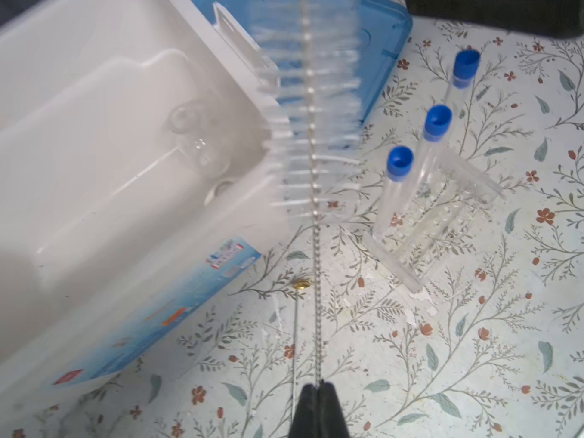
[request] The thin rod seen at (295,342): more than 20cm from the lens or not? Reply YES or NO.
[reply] YES.
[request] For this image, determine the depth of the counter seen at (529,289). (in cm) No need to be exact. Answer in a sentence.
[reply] Looking through the camera, the counter seen at (529,289) is about 28cm away.
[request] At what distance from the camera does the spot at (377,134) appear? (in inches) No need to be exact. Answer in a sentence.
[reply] The distance from the camera to the spot at (377,134) is 14in.
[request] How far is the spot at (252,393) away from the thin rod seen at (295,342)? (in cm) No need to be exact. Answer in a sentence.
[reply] Measured point to point, the spot at (252,393) and the thin rod seen at (295,342) are 6cm apart.
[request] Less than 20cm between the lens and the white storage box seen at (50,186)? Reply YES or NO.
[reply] NO.
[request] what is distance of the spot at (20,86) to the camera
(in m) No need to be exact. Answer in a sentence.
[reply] From where the picture was taken, the spot at (20,86) is about 0.27m away.
